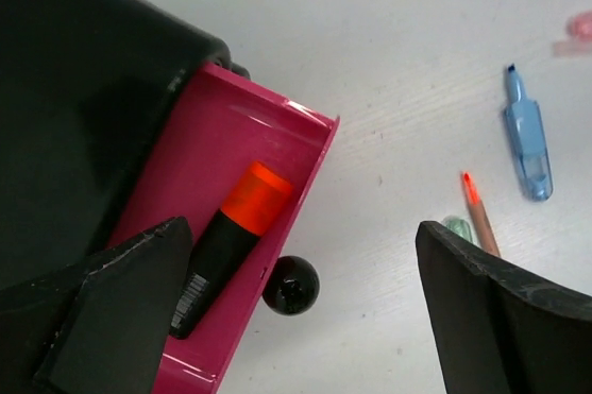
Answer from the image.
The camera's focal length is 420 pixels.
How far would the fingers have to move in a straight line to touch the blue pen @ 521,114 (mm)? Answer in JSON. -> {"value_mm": 271}
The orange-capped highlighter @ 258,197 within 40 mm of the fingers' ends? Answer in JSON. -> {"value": false}
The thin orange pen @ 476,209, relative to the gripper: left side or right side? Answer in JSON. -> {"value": "right"}
